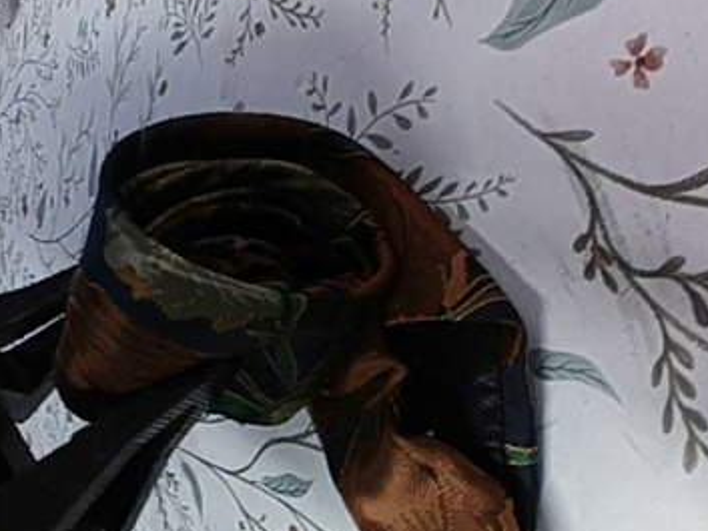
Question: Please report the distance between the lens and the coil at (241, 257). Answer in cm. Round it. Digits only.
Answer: 17

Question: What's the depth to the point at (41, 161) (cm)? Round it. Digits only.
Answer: 43

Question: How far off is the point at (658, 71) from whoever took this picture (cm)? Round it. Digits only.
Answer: 12

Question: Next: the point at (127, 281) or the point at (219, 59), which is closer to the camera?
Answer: point at (127, 281)

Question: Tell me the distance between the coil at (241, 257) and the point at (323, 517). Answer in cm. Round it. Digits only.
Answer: 9

